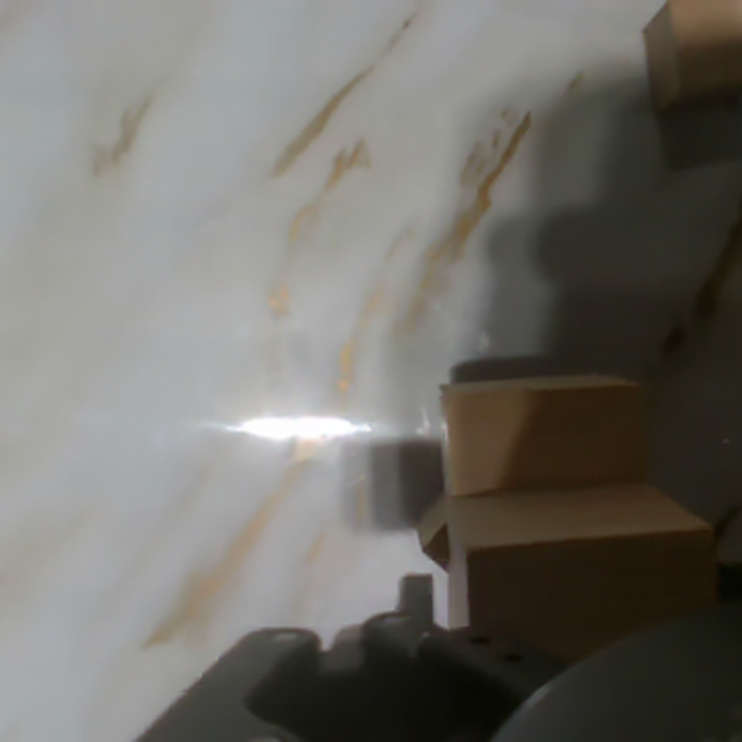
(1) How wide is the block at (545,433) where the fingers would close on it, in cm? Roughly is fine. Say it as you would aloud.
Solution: three centimetres
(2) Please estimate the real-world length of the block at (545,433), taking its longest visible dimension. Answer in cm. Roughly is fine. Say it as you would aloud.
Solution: five centimetres
